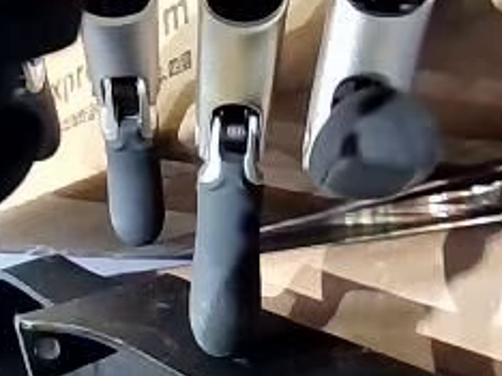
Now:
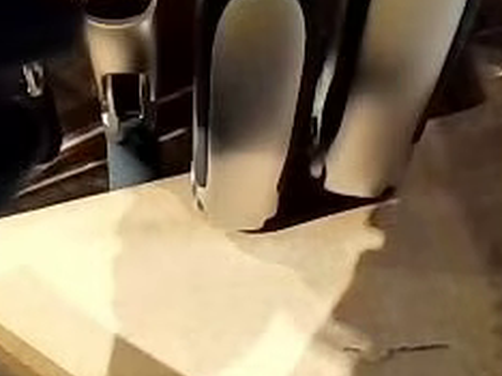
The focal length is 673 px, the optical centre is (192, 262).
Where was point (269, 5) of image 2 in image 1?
moved
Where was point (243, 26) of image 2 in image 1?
moved
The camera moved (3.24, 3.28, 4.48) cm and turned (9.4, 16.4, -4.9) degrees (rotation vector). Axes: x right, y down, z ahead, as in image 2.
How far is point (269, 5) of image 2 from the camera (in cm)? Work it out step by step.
In image 1: it moved, so can't triangulate
Depth: about 7.8 cm
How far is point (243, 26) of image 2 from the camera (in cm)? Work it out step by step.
In image 1: it moved, so can't triangulate
Depth: about 7.9 cm
